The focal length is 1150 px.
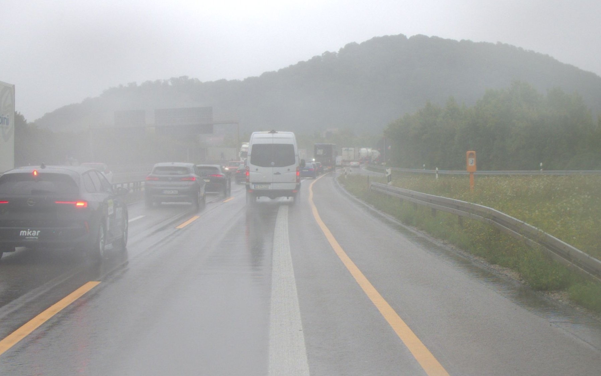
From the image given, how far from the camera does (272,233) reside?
4025cm

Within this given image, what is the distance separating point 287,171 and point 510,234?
2100 cm

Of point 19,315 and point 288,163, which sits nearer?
point 19,315

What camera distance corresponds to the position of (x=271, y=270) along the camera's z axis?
40.1m

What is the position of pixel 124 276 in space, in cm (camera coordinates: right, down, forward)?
(-249, 124, 1630)

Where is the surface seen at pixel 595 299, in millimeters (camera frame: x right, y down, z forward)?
(3233, 1213, 12644)

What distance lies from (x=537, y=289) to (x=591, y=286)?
1.25m

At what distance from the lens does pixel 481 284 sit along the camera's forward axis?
14.3 metres

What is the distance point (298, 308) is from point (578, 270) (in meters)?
4.20

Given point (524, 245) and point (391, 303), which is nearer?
point (391, 303)

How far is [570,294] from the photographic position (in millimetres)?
13867

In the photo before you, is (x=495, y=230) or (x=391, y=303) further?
(x=495, y=230)

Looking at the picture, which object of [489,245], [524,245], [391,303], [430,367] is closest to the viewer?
[430,367]

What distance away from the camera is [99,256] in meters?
16.2

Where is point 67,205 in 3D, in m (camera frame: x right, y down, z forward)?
(-3.26, 0.24, 16.10)

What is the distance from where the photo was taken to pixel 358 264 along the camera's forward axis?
17.2 meters

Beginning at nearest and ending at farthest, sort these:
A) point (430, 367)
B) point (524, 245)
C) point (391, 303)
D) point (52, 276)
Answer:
point (430, 367), point (391, 303), point (52, 276), point (524, 245)

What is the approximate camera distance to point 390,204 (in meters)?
38.7

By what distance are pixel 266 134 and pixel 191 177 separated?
3.96 m

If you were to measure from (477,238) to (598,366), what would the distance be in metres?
12.4

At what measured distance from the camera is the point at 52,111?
1613cm

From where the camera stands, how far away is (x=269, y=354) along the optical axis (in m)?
9.07

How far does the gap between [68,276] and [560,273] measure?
6.72m
